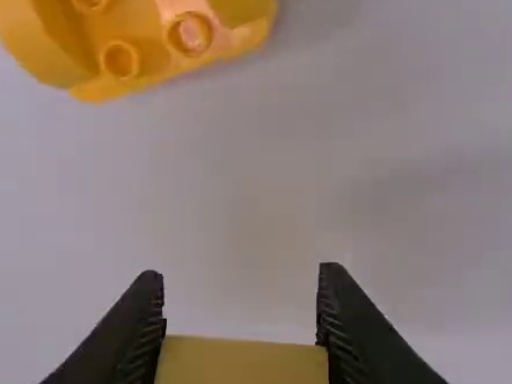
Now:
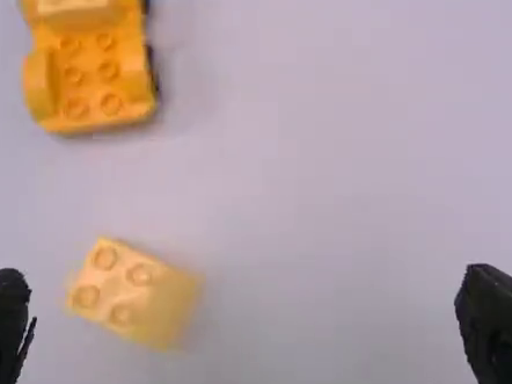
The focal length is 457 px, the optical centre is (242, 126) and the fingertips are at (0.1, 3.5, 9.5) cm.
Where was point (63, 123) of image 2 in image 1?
[110, 86]
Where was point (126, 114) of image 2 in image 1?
[224, 45]
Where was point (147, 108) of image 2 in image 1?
[263, 26]
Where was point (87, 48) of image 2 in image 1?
out of view
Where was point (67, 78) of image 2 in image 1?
out of view
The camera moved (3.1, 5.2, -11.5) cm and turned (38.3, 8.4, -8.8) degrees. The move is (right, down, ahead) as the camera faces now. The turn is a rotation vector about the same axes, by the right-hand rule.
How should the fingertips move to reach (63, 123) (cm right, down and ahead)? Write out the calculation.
Match in image 1: (110, 86)
Lens distortion: small
Corrected for the turn = (110, 86) rotated by (-38.3, -8.4, 8.8) degrees = (-18, 400)
Shift in y = 400 - 123 = 277 px
Pixels from centre = 400 - 126 = 274 px
Depth = (focal length × move down - pixels from centre × move ahead) / shift = (457 × 5.2 - 274 × (-11.5)) / 277 = (2376.4 - (-3151)) / 277 = 5527.4 / 277 = 20.0 cm
Right of the camera = (x - centre x) × depth / focal length = (63 - 242) × 20.0 / 457 = -7.8 cm
Down from the camera = (y - centre y) × depth / focal length = (123 - 126) × 20.0 / 457 = -0.1 cm
From the fingertips = (right, down, depth) - fingertips = (-7.8, -0.1, 20.0) - (0.1, 3.5, 9.5) = (-7.9, -3.6, 10.5) cm
Between the fingers? no
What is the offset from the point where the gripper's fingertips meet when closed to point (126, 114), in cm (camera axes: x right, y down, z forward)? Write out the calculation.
Match in image 1: (224, 45)
Lens distortion: small
Corrected for the turn = (224, 45) rotated by (-38.3, -8.4, 8.8) degrees = (135, 364)
Shift in y = 364 - 114 = 250 px
Pixels from centre = 364 - 126 = 238 px
Depth = (focal length × move down - pixels from centre × move ahead) / shift = (457 × 5.2 - 238 × (-11.5)) / 250 = (2376.4 - (-2737)) / 250 = 5113.4 / 250 = 20.5 cm
Right of the camera = (x - centre x) × depth / focal length = (126 - 242) × 20.5 / 457 = -5.2 cm
Down from the camera = (y - centre y) × depth / focal length = (114 - 126) × 20.5 / 457 = -0.5 cm
From the fingertips = (right, down, depth) - fingertips = (-5.2, -0.5, 20.5) - (0.1, 3.5, 9.5) = (-5.3, -4.0, 11.0) cm
Between the fingers? no
